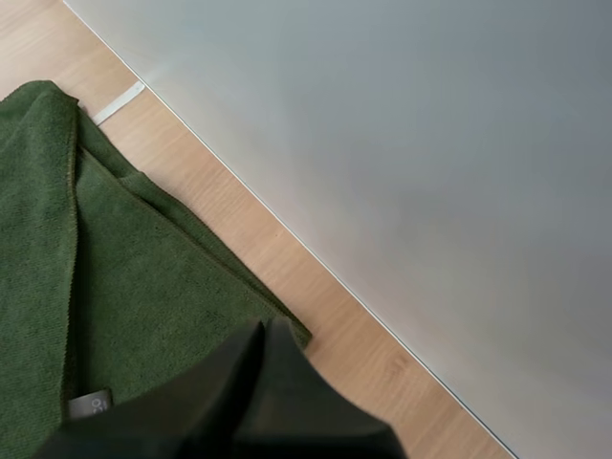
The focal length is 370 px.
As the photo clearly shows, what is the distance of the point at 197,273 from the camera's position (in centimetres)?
28.7

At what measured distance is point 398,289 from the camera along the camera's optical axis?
239mm

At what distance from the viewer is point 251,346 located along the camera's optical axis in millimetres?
93

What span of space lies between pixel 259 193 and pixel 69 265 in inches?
6.46

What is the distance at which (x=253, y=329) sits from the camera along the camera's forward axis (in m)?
0.102

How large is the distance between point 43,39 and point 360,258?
405 millimetres

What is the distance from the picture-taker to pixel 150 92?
35.1 centimetres

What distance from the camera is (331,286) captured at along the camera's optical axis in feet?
0.915

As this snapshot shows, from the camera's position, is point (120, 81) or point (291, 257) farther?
point (120, 81)

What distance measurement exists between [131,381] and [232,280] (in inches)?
3.98

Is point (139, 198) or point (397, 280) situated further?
point (139, 198)

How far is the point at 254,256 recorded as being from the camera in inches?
11.48

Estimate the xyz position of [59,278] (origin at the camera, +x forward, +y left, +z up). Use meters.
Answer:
(0.295, 0.201, -0.037)

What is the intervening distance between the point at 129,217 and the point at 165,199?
3.3 cm

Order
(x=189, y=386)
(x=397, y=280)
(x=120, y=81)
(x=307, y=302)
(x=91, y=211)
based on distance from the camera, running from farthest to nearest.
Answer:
(x=120, y=81) > (x=91, y=211) > (x=307, y=302) > (x=397, y=280) > (x=189, y=386)

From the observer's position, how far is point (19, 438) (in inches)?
10.27

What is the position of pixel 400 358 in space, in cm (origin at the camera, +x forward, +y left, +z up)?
(25.8, -6.3, -8.7)
